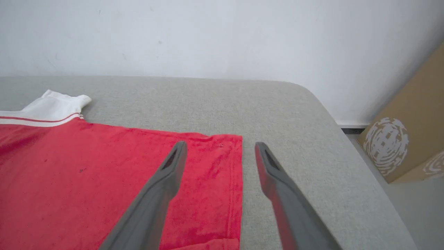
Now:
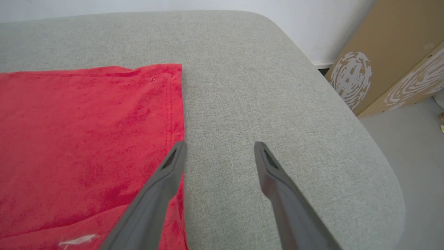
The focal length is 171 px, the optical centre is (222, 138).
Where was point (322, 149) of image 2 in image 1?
[351, 223]
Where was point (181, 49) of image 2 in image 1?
[240, 120]
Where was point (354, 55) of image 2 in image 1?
[390, 121]
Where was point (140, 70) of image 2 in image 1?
[213, 137]
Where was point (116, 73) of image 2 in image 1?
[196, 138]
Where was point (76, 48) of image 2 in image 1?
[166, 111]
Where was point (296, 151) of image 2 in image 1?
[328, 221]
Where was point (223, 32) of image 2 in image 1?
[272, 107]
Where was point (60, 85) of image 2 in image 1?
[158, 142]
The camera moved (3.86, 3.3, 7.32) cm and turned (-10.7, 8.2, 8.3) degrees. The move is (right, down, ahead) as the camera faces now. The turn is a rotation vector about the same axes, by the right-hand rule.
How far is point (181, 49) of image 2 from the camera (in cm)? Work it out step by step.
Match in image 1: (240, 120)
Lens distortion: small
With the camera's turn undone = (240, 120) rotated by (10.7, -8.2, -8.3) degrees = (210, 86)
Parallax in y = 86 − 49 = 37 px
Pixels from centre = 86 − 138 = -52 px
Depth = (focal length × move down − pixels from centre × move ahead) ÷ parallax = (171 × 3.3 − (-52) × 7.32) ÷ 37 = (564.3 − (-380.64)) ÷ 37 = 944.94 ÷ 37 = 25.5 cm
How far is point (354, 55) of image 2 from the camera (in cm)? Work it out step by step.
Match in image 1: (390, 121)
Lens distortion: too large to triangulate
Estimated depth ≈ 64.9 cm
